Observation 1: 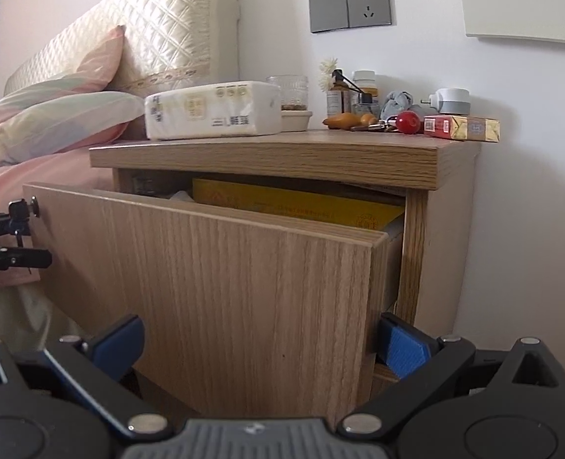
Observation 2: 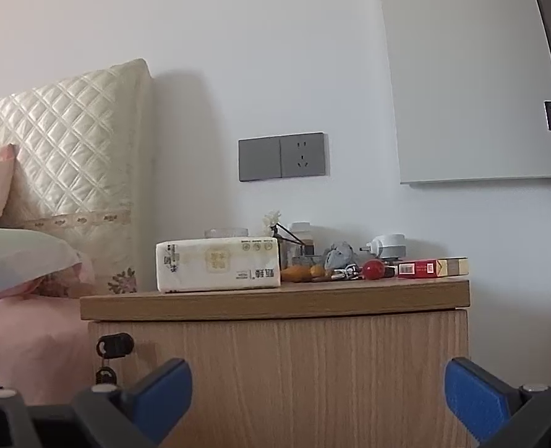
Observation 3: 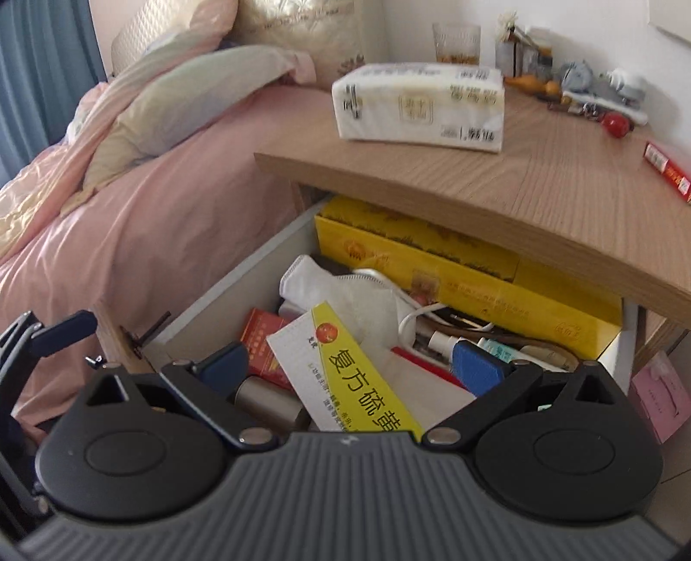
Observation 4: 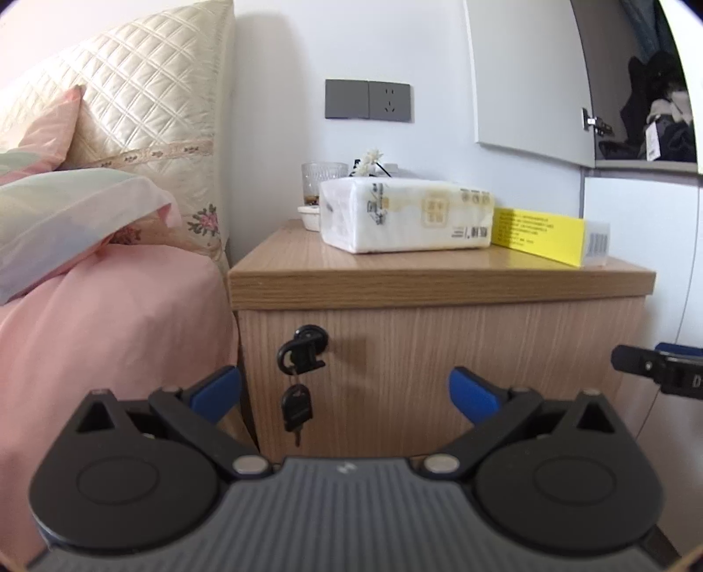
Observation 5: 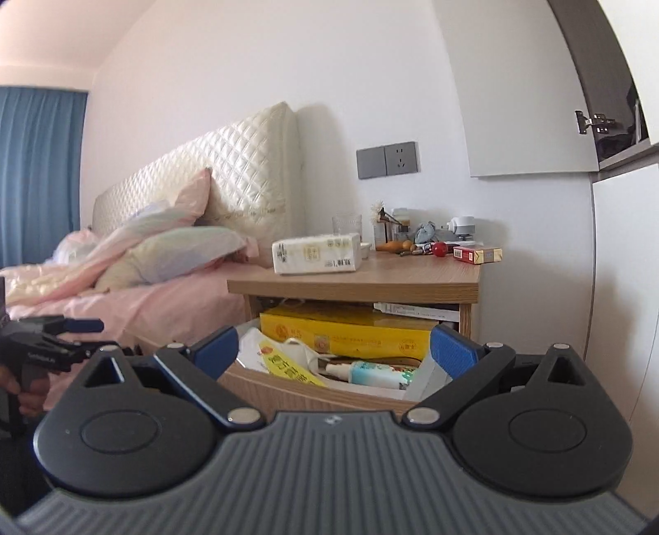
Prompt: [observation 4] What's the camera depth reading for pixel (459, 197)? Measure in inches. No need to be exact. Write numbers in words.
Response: nine inches

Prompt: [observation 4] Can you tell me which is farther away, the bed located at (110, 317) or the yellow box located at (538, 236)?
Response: the yellow box

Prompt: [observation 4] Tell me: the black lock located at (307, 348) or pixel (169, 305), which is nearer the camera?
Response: the black lock located at (307, 348)

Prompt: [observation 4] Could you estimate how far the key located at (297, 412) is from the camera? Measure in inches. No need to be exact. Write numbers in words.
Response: eight inches

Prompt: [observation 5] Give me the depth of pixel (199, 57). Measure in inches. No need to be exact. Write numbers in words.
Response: forty-three inches

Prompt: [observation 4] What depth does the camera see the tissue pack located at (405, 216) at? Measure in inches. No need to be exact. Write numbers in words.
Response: nine inches

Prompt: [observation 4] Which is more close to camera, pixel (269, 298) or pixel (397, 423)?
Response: pixel (269, 298)

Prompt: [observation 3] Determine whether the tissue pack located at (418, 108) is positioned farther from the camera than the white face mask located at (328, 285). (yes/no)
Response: no

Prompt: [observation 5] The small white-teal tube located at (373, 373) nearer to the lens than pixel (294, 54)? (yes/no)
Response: yes

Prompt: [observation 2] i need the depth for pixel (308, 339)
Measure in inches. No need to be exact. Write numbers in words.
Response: sixteen inches

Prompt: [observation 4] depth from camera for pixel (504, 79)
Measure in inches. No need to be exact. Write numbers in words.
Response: twenty-one inches

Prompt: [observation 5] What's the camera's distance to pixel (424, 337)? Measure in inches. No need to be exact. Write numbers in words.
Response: fourteen inches

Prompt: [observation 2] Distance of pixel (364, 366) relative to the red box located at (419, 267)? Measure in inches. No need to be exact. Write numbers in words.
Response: seven inches

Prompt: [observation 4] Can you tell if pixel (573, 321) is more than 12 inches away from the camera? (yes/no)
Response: no

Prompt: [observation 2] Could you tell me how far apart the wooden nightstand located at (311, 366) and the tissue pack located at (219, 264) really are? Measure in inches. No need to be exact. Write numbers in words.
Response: six inches

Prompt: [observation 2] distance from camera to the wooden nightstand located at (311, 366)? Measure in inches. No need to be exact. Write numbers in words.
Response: sixteen inches

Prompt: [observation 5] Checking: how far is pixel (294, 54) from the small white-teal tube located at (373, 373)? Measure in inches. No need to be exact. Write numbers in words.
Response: thirty-nine inches

